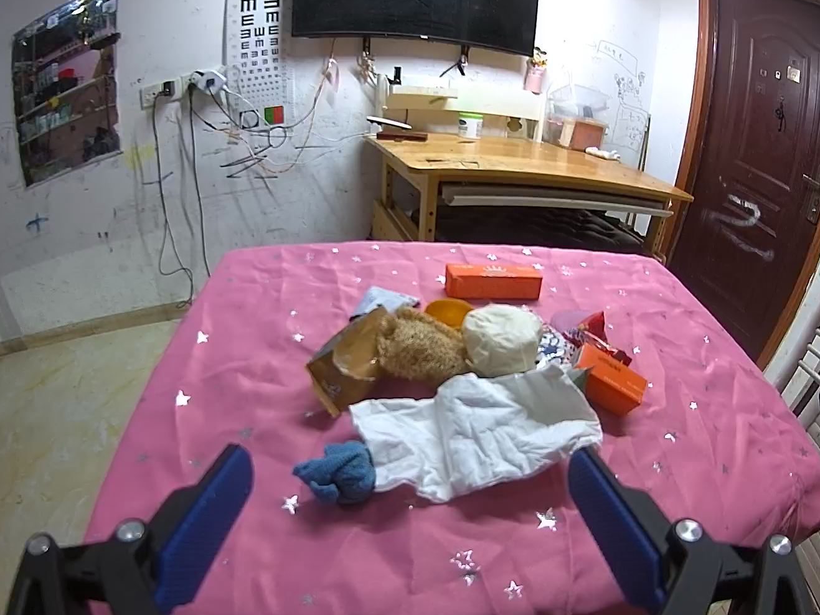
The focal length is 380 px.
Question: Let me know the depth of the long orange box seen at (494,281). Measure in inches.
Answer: Depth: 13.6 in.

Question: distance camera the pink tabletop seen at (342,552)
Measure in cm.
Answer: The pink tabletop seen at (342,552) sits about 16.4 cm away.

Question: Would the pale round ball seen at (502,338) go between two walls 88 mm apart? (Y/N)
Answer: Y

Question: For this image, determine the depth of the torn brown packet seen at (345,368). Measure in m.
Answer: 0.231 m, roughly.

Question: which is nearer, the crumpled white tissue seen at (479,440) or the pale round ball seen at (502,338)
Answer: the crumpled white tissue

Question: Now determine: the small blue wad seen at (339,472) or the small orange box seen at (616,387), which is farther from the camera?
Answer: The small orange box is farther.

